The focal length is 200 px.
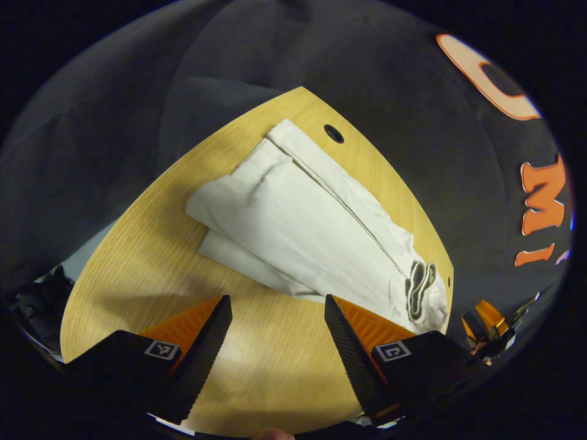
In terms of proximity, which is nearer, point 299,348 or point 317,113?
point 299,348

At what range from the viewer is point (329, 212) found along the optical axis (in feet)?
0.694

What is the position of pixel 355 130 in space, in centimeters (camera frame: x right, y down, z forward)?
(14.6, -23.2, 39.0)

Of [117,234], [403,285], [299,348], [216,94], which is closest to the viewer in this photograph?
[117,234]

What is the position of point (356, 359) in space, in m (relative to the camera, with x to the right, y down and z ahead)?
(0.033, 0.076, 0.069)

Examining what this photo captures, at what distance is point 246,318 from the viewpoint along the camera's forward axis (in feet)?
0.432

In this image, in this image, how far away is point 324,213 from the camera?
206mm

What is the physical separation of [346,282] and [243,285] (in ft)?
0.369

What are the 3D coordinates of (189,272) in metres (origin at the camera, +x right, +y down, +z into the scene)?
(-0.074, 0.043, 0.122)

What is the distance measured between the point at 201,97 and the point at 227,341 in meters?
0.537

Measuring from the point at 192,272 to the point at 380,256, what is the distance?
0.231 m

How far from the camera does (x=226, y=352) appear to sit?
112 millimetres

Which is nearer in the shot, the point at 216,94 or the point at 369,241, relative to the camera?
the point at 369,241

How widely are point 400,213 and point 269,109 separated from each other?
1.083ft

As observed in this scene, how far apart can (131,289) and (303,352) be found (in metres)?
0.161

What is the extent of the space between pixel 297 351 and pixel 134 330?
0.463ft

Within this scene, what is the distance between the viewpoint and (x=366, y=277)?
8.61 inches

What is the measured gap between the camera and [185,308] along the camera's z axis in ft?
0.362

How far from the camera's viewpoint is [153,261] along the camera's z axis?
10.8 centimetres

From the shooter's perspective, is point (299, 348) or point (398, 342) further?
point (299, 348)

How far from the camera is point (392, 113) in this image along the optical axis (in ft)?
1.079

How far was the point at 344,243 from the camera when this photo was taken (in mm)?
212

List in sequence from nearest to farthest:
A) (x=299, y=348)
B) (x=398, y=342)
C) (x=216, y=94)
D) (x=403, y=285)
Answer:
(x=398, y=342) < (x=299, y=348) < (x=403, y=285) < (x=216, y=94)
